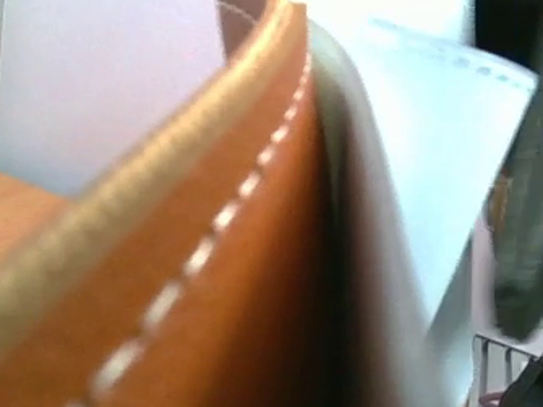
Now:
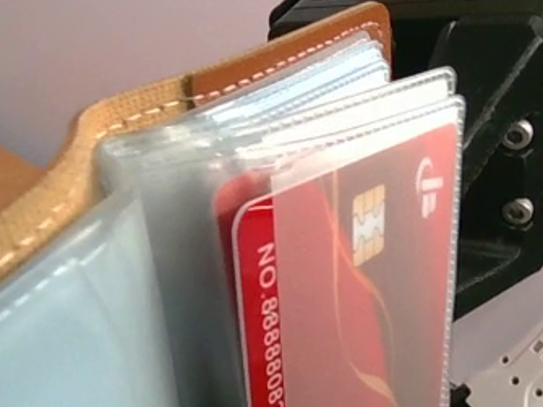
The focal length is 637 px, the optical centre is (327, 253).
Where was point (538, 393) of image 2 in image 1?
out of view
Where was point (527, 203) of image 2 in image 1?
moved
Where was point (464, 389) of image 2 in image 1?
out of view
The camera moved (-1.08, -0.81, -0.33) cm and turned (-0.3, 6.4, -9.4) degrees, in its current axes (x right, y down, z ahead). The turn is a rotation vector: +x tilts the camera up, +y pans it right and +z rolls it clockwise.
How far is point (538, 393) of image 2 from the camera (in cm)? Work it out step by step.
Match in image 1: out of view, so can't triangulate
Depth by eye ≈ 45.3 cm
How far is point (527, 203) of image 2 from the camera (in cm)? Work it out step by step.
Match in image 1: it moved, so can't triangulate
Depth by eye ≈ 14.7 cm
